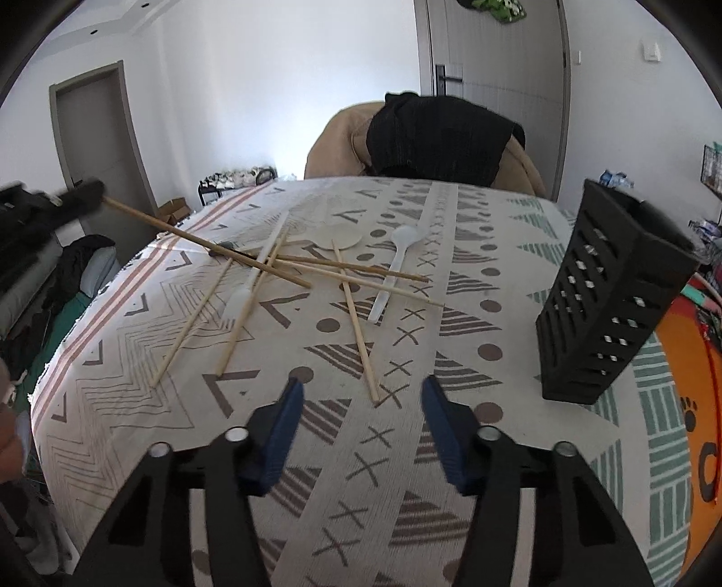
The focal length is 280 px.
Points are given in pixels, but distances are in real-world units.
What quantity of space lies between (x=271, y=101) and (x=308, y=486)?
2.005 meters

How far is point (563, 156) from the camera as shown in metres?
1.121

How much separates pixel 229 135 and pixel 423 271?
211.5 cm

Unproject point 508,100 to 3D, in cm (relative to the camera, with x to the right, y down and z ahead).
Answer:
(82.0, -116.0, 104.1)

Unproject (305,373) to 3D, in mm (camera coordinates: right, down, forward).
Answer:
(-37, 42, 179)

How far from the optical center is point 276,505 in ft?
0.375

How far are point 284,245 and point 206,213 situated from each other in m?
0.269

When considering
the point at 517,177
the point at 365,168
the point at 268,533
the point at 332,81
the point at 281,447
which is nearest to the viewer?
the point at 281,447

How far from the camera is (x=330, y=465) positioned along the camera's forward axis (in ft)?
0.432

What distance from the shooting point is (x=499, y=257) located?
0.256m

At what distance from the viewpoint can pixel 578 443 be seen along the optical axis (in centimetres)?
11.6

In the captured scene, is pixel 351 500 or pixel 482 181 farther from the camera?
pixel 482 181

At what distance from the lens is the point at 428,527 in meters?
0.101

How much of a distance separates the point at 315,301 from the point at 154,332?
169 mm

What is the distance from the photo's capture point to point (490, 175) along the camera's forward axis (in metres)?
0.446

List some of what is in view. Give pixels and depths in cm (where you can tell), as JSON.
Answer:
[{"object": "black slotted utensil holder", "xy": [618, 298]}, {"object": "black garment", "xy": [442, 136], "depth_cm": 44.5}, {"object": "thin wooden chopstick", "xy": [203, 242]}, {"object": "patterned tablecloth", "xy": [406, 474], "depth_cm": 12.4}, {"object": "white plastic spoon", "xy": [397, 267], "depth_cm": 25.1}]

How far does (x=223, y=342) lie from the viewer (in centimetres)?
20.4
